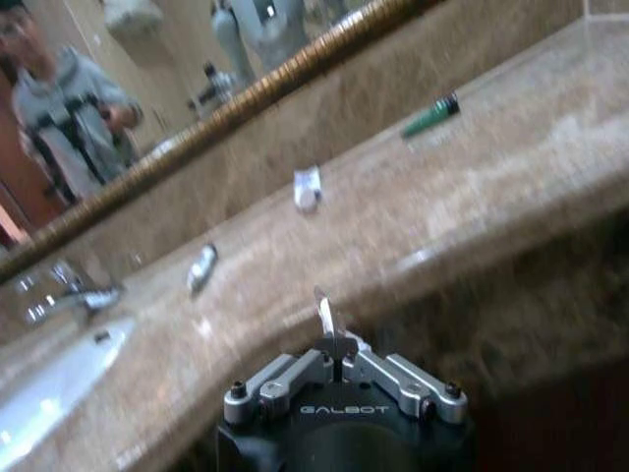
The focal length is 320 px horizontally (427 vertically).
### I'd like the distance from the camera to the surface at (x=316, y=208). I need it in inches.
17

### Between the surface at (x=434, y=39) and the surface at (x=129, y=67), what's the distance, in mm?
2629

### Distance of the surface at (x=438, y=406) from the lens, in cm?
12

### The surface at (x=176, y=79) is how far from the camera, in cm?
294

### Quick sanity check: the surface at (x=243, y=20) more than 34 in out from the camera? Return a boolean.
True

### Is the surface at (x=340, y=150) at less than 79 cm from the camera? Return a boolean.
True

